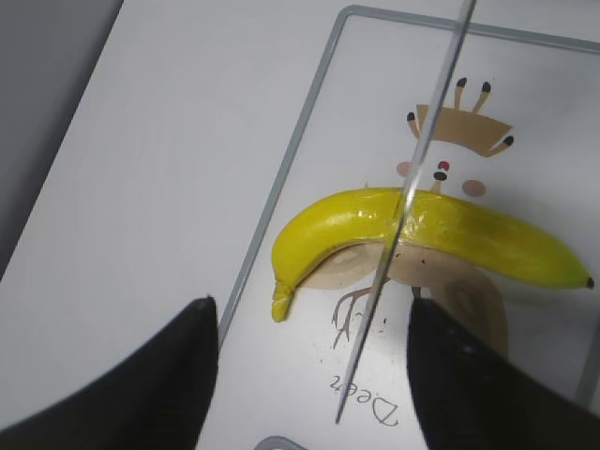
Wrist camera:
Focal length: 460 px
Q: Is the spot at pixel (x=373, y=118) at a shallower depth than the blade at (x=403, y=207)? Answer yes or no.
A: no
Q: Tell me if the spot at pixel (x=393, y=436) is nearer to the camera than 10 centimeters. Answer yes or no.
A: yes
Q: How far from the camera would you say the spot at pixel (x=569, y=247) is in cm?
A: 27 centimeters
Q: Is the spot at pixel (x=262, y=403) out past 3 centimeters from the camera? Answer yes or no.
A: yes
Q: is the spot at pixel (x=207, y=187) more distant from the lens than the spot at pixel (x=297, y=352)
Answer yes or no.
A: yes
